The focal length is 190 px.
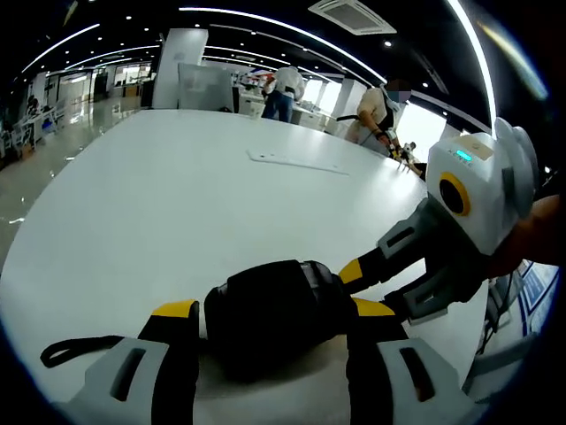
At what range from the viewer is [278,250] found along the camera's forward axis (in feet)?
0.720

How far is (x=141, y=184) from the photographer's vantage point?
0.235 metres

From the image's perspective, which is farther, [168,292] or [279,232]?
[279,232]

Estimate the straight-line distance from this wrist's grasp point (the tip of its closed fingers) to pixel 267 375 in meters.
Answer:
0.069

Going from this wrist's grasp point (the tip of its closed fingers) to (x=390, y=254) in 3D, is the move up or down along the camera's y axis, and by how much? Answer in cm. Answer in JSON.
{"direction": "up", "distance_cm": 2.7}

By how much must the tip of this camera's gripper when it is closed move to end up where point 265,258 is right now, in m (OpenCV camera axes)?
(-0.017, -0.010, 0.088)

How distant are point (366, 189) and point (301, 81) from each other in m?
2.664

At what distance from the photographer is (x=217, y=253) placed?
189mm

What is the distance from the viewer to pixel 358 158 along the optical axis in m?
0.825

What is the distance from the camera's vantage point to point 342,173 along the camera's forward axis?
1.736 ft

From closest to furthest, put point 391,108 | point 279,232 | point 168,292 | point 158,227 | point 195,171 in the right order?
point 168,292 → point 158,227 → point 279,232 → point 195,171 → point 391,108

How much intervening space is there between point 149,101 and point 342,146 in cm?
520.9

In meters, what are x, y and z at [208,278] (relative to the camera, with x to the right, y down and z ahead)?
(-0.067, 0.061, 0.163)

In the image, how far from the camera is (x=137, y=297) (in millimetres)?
119

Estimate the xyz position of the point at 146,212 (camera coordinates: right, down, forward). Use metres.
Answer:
(-0.170, -0.004, 0.199)

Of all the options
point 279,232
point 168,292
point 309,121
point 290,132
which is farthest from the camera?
point 309,121

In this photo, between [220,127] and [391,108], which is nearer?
[220,127]

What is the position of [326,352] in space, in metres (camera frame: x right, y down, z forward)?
(0.044, 0.125, 0.132)

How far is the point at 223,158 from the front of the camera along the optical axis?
1.232ft

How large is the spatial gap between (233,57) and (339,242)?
23.384 ft

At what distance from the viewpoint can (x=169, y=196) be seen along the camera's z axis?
23.6cm

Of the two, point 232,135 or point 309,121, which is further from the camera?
point 309,121

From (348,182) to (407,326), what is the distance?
38.8cm

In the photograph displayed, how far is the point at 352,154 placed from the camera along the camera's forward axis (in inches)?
32.70

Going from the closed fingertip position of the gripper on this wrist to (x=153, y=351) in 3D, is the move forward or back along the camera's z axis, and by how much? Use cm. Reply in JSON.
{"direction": "back", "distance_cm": 6.9}

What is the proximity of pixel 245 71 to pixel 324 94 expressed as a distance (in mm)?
2882

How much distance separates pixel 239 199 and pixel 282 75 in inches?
108.31
